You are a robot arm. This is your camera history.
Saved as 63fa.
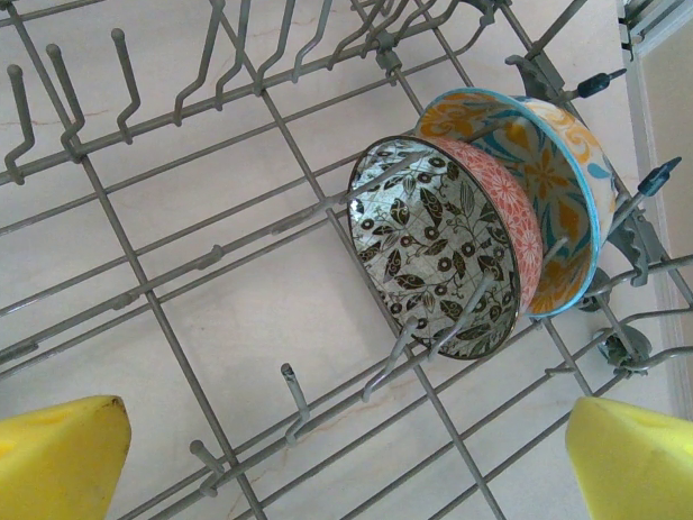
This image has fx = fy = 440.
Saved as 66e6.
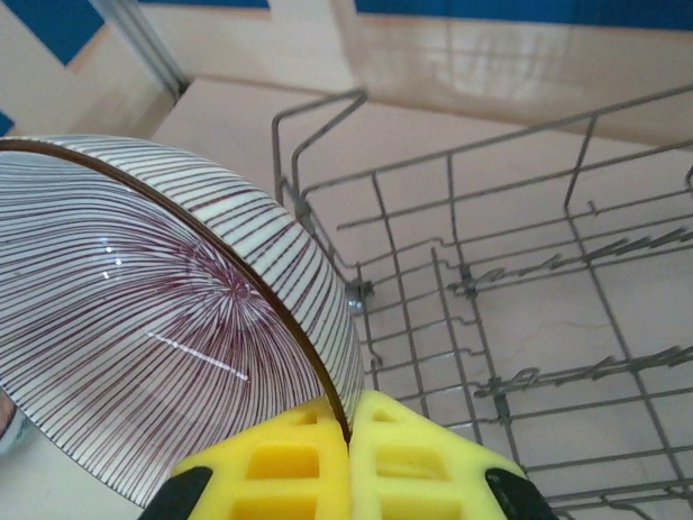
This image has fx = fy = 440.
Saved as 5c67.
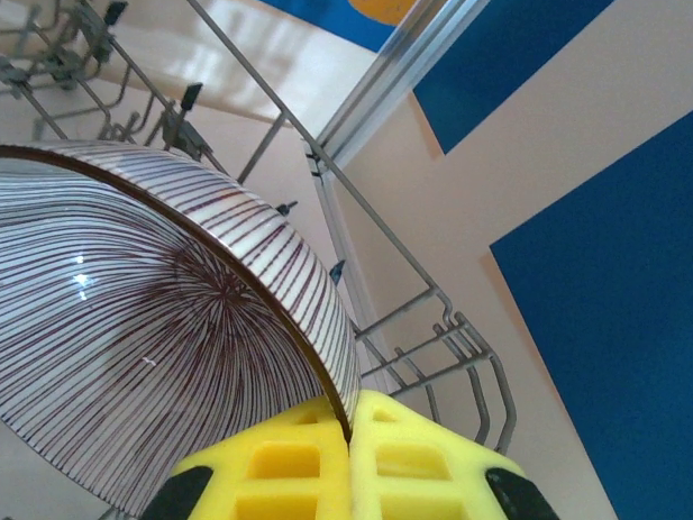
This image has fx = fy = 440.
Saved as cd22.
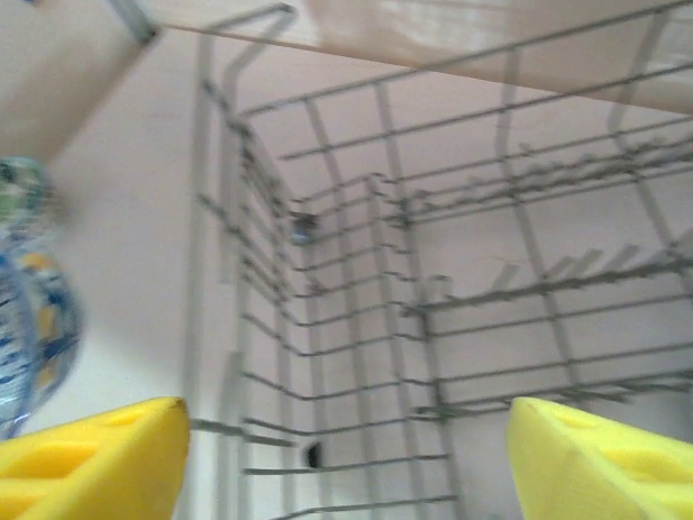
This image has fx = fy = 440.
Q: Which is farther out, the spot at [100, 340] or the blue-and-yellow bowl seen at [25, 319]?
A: the spot at [100, 340]
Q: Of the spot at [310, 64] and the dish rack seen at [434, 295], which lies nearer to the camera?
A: the dish rack seen at [434, 295]
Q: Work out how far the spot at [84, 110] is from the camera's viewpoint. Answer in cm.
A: about 74.7 cm
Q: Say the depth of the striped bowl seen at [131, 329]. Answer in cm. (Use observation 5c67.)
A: about 14.1 cm
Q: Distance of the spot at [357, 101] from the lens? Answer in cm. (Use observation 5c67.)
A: about 52.7 cm
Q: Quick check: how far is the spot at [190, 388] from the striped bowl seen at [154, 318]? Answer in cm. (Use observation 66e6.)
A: about 2.6 cm
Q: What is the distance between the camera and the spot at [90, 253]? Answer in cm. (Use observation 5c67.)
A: about 12.7 cm
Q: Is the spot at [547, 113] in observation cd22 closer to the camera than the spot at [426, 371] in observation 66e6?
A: no
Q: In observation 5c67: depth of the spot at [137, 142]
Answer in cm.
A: about 35.9 cm
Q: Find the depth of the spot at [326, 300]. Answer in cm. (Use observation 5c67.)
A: about 8.4 cm
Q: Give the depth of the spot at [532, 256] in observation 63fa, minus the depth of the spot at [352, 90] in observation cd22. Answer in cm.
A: -40.7 cm
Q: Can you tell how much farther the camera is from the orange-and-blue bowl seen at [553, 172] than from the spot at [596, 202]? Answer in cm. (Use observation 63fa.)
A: about 5.4 cm
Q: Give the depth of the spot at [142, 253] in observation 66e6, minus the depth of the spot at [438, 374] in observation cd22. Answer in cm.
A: -25.3 cm
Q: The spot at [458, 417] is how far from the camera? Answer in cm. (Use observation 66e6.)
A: about 39.0 cm
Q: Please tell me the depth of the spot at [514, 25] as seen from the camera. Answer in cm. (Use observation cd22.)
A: about 48.1 cm
